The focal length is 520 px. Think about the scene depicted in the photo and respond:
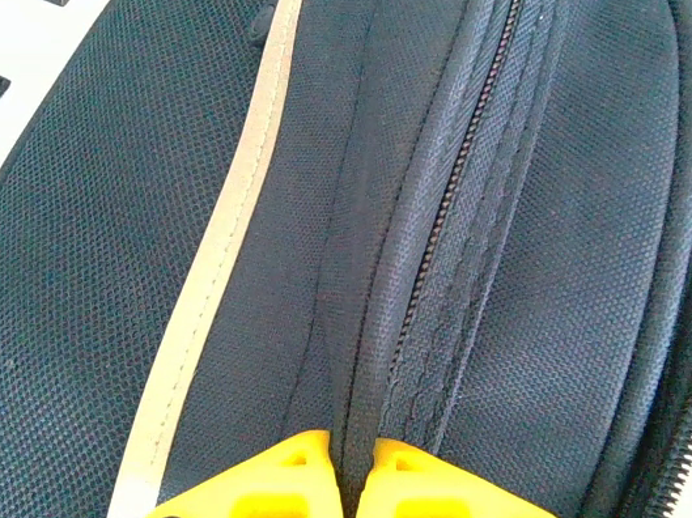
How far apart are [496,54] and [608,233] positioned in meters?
0.039

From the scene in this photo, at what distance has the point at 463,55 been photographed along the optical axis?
80mm

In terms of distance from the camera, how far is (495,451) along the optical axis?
90mm

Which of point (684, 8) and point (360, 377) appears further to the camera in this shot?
point (684, 8)

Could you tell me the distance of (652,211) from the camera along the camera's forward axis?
0.094 metres

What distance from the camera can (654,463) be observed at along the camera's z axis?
0.293 feet

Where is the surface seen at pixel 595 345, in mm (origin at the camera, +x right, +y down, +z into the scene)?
(44, 15, 90)

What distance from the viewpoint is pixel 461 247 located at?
8.5 centimetres

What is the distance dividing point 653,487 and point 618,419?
1.3 centimetres

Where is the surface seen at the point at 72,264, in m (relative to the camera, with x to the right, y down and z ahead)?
(-0.067, 0.001, 0.125)

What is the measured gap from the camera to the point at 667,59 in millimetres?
103

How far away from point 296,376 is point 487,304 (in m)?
0.042

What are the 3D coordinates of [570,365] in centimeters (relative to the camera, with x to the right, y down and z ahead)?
(4.0, 1.9, 9.0)

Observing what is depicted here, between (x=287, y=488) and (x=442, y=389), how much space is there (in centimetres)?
3.1

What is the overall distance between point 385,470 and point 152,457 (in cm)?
5.9

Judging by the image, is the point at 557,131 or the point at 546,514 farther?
the point at 557,131

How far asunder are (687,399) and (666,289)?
20 millimetres

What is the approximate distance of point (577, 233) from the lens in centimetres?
9.6

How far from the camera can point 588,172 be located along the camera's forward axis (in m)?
0.099

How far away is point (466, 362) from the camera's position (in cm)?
9.1
